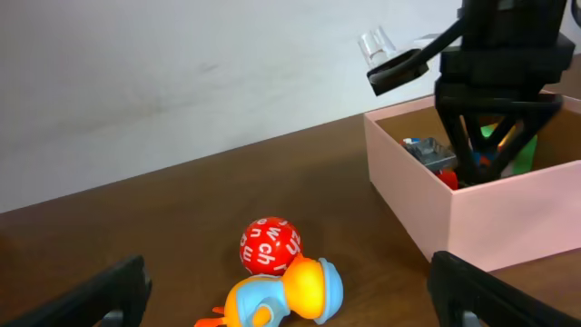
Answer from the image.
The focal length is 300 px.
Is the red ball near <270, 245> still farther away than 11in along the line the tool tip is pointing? No.
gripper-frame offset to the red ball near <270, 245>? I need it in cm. 1.8cm left / 11.6cm down / 14.2cm forward.
